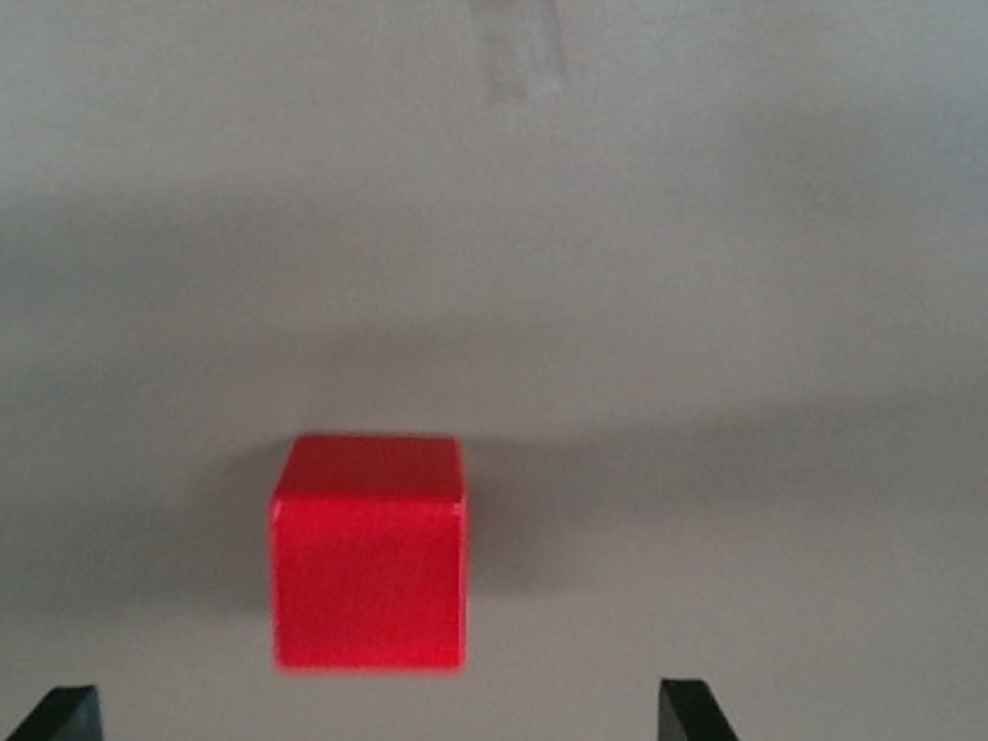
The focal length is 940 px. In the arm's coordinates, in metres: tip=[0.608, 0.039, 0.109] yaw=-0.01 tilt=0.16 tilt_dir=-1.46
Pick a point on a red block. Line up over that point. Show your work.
Red block: pixel (370, 511)
Where the gripper would land: (397, 522)
Offset right in the picture ≈ -0.007 m
Offset up in the picture ≈ 0.003 m
Picture right, in the arm's axes = (cos(yaw), sin(yaw)) = (cos(-0.01), sin(-0.01)) = (1.000, -0.010)
Picture up, in the arm's axes = (-sin(yaw), cos(yaw)) = (0.010, 1.000)
Move = offset right * picture right + offset up * picture up = -0.007 * (1.000, -0.010) + 0.003 * (0.010, 1.000) = (-0.007, 0.003) m
Target = tip + move = (0.608, 0.039) + (-0.007, 0.003) = (0.601, 0.042) m
Distance to move = sqrt((-0.007)^2 + 0.003^2) = 0.008 m
Lined up before the move (within 0.02 m)? 0.008 < 0.02, so yes
